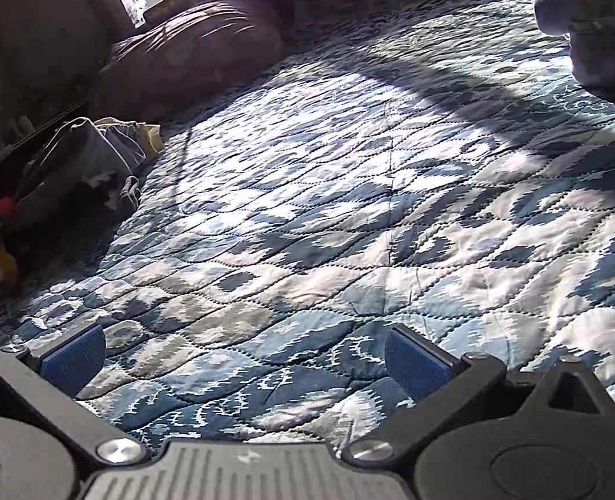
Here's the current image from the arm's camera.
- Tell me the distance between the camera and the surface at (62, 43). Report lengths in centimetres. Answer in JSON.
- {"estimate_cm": 171.8}
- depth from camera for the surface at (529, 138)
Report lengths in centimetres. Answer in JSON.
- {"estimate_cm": 33.5}
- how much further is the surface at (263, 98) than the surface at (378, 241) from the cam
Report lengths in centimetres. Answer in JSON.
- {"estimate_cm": 59.2}
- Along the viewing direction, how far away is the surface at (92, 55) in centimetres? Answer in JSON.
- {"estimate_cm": 175.6}
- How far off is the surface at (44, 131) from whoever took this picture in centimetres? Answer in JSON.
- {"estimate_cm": 140.5}
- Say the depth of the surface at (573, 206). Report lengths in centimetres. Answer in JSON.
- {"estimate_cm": 24.7}
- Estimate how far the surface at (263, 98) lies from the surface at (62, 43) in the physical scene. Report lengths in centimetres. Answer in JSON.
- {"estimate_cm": 154.8}
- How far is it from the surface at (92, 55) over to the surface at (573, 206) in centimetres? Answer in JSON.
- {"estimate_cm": 214.6}
